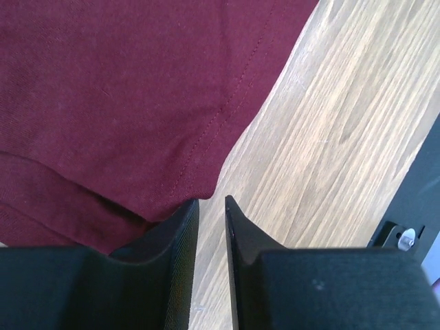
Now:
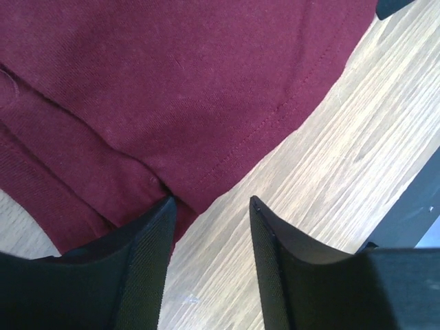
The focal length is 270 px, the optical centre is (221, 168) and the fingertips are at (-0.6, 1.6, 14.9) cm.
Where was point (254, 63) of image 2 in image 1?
[180, 74]
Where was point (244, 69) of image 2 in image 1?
[171, 82]
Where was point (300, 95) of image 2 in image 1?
[240, 92]
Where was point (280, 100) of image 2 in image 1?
[221, 101]
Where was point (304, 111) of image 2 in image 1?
[250, 106]
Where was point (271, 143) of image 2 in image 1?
[225, 143]
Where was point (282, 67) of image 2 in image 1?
[213, 70]
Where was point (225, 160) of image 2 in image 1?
[185, 170]
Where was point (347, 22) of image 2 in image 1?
[277, 10]
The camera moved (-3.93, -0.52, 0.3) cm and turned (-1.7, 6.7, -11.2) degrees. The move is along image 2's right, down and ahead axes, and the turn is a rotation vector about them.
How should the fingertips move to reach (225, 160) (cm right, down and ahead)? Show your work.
Same point in image 1: (185, 170)
Lens distortion: small
Without the rotation = (185, 170) rotated by (1.7, -6.7, 11.2) degrees = (153, 152)
Parallax in x = 153 - 225 = -72 px
Pixels from centre = 153 - 221 = -68 px
Depth = (focal length * move right - pixels from centre * move ahead) / parallax = (270 * (-3.93) - (-68) * 0.3) / (-72) = (-1061.1 - (-20.4)) / (-72) = -1040.7 / (-72) = 14.5 cm
Right of the camera = (x - centre x) * depth / focal length = (225 - 221) * 14.5 / 270 = 0.2 cm
Down from the camera = (y - centre y) * depth / focal length = (160 - 168) * 14.5 / 270 = -0.4 cm
From the fingertips = (right, down, depth) - fingertips = (0.2, -0.4, 14.5) - (-0.6, 1.6, 14.9) = (0.8, -2.0, -0.4) cm
Between the fingers? maybe
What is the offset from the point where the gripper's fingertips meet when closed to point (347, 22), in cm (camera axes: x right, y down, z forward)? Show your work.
Same point in image 1: (277, 10)
Lens distortion: small
Without the rotation = (277, 10) rotated by (1.7, -6.7, 11.2) degrees = (276, 14)
Parallax in x = 276 - 347 = -71 px
Pixels from centre = 276 - 221 = 55 px
Depth = (focal length * move right - pixels from centre * move ahead) / parallax = (270 * (-3.93) - 55 * 0.3) / (-71) = (-1061.1 - 16.5) / (-71) = -1077.6 / (-71) = 15.2 cm
Right of the camera ~ 7.2 cm
Down from the camera ~ -8.4 cm
From the fingertips = (right, down, depth) - fingertips = (7.2, -8.4, 15.2) - (-0.6, 1.6, 14.9) = (7.8, -10.0, 0.3) cm
Between the fingers? no
